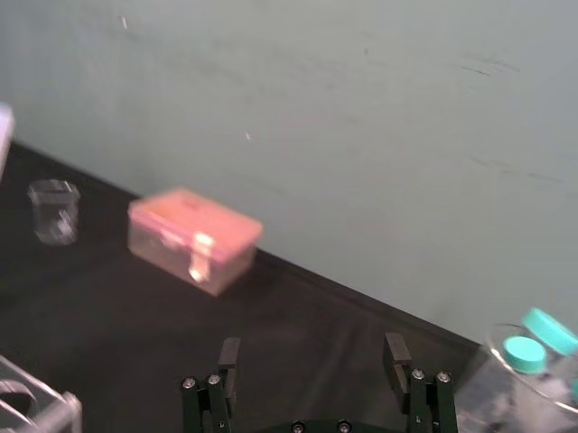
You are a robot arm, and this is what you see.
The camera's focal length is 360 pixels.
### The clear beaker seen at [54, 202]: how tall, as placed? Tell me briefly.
Its top is 1.9 inches up.

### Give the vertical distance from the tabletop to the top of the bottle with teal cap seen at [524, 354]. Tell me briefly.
Its top is 4.4 inches up.

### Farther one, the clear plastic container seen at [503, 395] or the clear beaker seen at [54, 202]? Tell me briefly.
The more distant is the clear beaker.

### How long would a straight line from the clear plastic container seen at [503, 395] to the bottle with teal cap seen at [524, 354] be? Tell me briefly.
1.3 inches

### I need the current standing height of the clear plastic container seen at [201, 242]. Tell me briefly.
Its top is 2.2 inches up.

